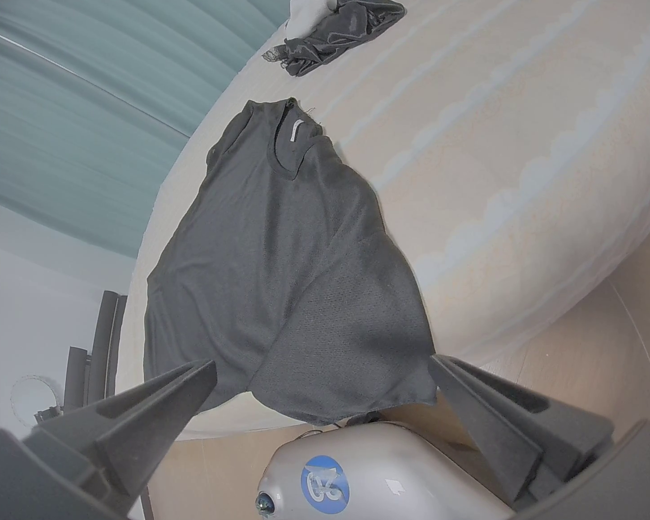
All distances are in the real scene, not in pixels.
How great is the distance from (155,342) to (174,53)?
1617 mm

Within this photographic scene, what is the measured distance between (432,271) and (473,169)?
6.8 centimetres

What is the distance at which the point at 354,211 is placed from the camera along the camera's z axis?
157 mm

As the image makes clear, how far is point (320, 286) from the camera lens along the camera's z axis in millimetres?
158

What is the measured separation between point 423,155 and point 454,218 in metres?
0.055

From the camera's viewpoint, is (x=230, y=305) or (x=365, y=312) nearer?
(x=365, y=312)

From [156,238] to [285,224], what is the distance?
82.4 centimetres

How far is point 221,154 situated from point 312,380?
45.1 cm

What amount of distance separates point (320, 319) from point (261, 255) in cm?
11.0

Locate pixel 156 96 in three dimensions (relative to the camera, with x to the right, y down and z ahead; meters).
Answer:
(-1.113, -1.070, 1.092)

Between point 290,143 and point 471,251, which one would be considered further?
point 290,143

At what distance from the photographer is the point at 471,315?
117 millimetres

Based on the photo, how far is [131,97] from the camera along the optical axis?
101.8 centimetres

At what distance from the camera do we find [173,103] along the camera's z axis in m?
1.183

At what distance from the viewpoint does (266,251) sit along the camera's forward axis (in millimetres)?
230

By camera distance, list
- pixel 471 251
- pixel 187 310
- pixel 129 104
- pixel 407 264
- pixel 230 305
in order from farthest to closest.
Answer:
pixel 129 104 → pixel 187 310 → pixel 230 305 → pixel 407 264 → pixel 471 251

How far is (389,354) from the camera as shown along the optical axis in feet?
0.429

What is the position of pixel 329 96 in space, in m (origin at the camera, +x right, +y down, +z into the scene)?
(0.007, -0.211, 0.262)

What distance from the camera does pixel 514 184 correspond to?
0.345 ft

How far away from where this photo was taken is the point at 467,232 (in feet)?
0.393

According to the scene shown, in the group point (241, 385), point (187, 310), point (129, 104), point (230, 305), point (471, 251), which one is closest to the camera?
point (471, 251)

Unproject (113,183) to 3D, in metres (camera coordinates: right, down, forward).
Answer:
(-1.773, -0.618, 1.440)

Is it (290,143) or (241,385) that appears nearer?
(241,385)
